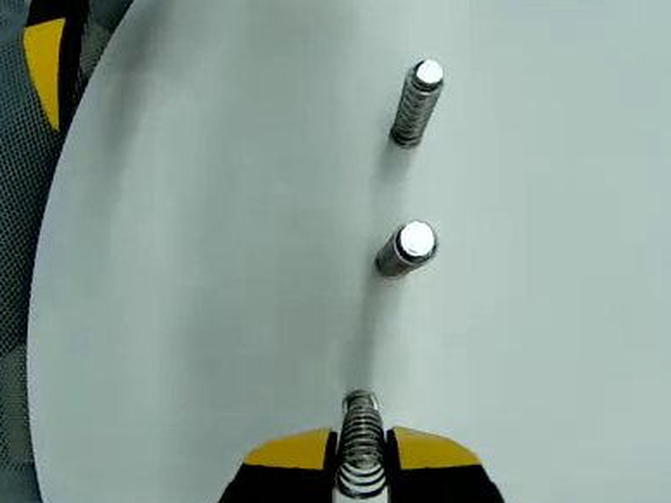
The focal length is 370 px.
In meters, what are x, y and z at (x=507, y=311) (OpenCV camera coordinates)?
(0.088, 0.031, 0.171)

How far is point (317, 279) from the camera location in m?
0.18

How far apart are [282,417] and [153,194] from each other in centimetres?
13.8

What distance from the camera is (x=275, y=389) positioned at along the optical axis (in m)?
0.17

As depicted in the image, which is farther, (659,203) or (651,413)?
(659,203)

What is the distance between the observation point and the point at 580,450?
0.16 metres

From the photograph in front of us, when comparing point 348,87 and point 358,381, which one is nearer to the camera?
point 358,381

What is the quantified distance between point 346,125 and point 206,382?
153mm

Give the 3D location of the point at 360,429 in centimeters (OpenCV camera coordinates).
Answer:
(0.8, 6.2, 11.7)

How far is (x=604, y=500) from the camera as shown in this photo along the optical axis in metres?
0.15

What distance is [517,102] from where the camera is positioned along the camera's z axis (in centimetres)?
19.1

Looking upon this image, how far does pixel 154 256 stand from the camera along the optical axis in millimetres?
180

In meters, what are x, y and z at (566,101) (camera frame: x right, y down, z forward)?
(0.149, -0.101, 0.191)

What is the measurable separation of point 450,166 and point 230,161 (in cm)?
11.7

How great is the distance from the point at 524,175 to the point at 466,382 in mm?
118

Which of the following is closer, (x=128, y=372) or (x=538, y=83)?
(x=128, y=372)

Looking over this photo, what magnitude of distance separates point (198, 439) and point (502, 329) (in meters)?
0.17

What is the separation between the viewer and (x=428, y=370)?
16.8 cm

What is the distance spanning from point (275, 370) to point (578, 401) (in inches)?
6.63

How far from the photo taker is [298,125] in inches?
7.48

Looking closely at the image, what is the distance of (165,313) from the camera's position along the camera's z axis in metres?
0.17
